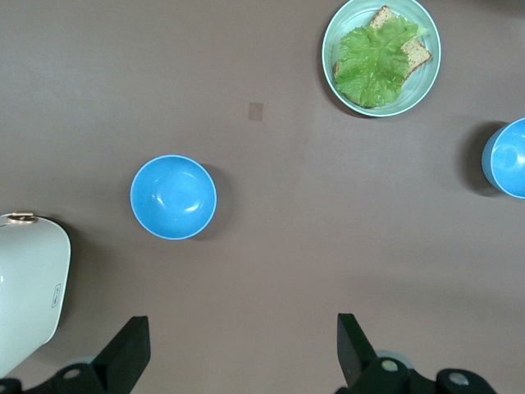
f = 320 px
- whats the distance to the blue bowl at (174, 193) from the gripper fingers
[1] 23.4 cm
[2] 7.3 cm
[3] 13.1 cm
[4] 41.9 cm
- 4
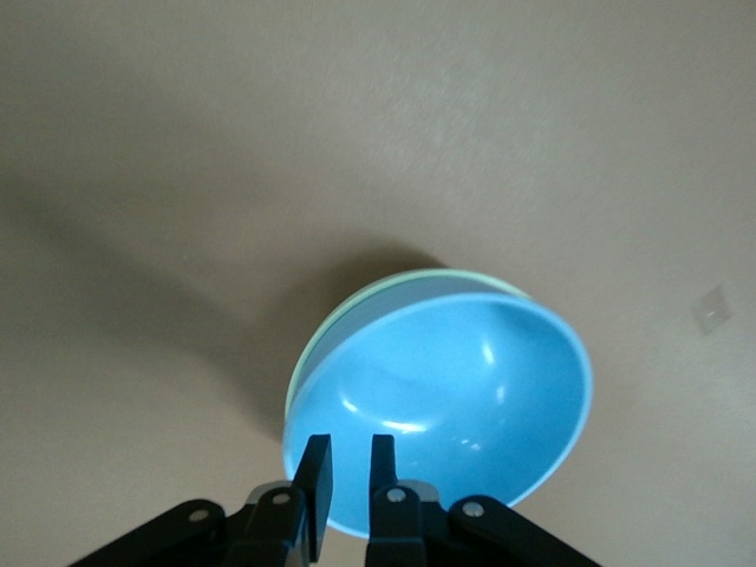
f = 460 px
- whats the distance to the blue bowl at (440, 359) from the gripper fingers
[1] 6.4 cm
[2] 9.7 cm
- 2
